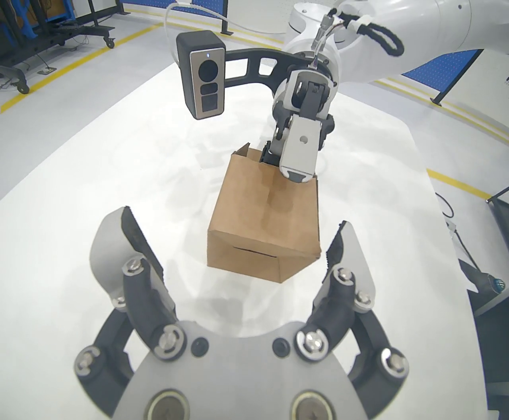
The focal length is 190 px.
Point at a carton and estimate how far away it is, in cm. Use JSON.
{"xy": [264, 210], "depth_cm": 14.5}
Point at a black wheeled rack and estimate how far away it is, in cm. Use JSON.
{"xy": [59, 31], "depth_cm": 140.2}
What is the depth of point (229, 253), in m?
0.159
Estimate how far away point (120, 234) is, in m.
0.078
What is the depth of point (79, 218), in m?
0.191
